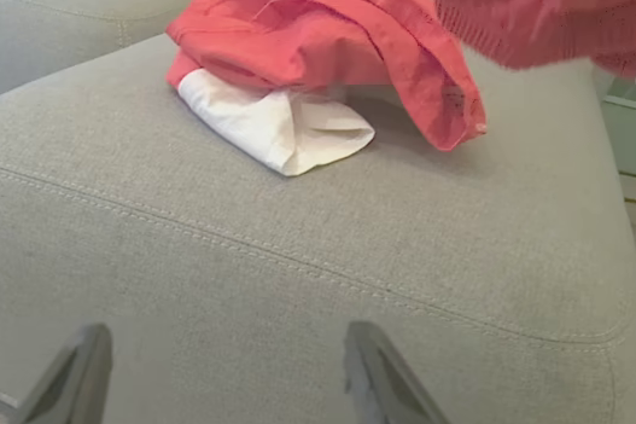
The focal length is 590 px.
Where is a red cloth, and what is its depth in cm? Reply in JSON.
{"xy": [315, 23], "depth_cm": 41.8}
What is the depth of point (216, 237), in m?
0.391
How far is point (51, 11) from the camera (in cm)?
86.5
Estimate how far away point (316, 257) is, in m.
0.374
